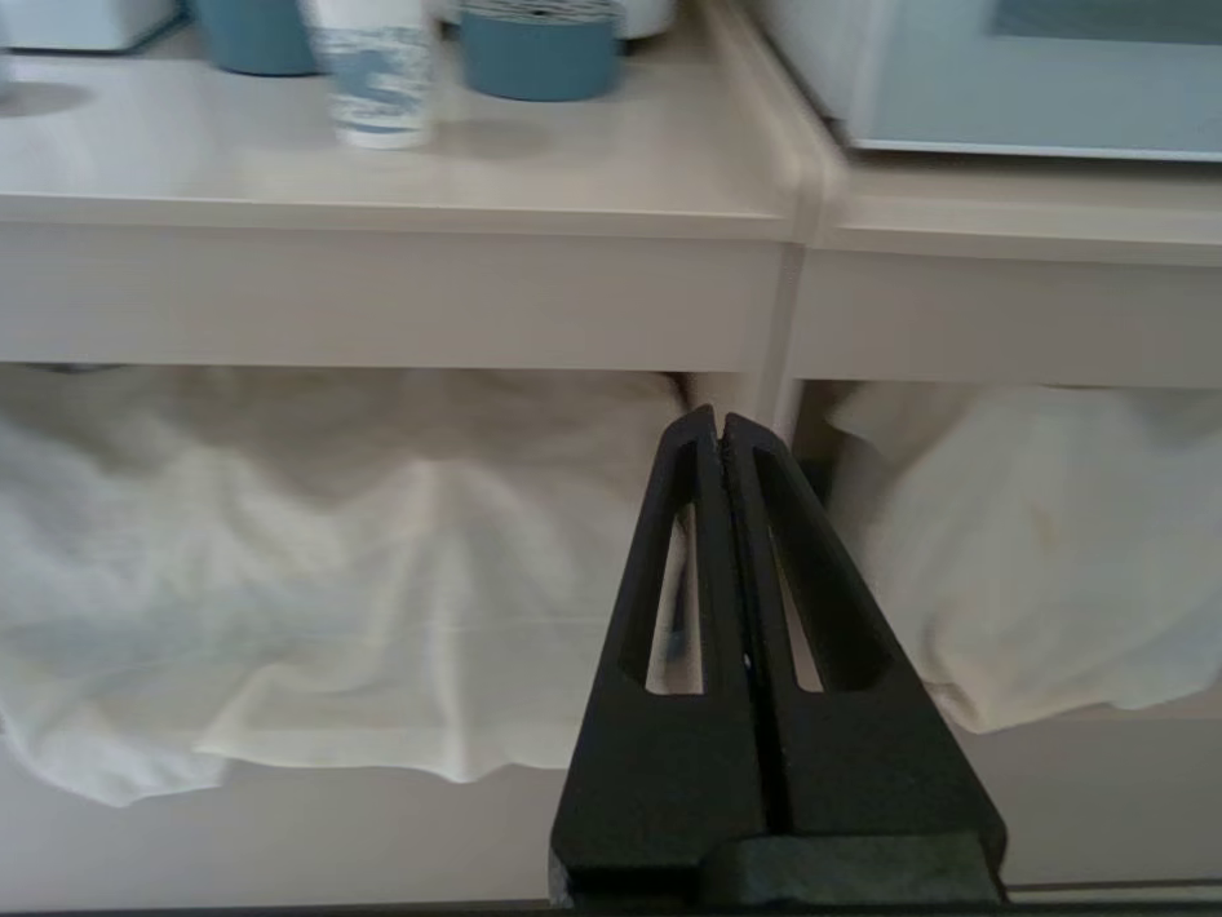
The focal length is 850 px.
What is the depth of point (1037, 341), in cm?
51.9
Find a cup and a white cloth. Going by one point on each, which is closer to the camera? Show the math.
Cup: at (379, 120), depth ~ 48.7 cm
White cloth: at (269, 566), depth ~ 72.1 cm
Comparison: 48.7 < 72.1
Closer: cup
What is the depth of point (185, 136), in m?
0.497
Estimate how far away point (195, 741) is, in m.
0.734
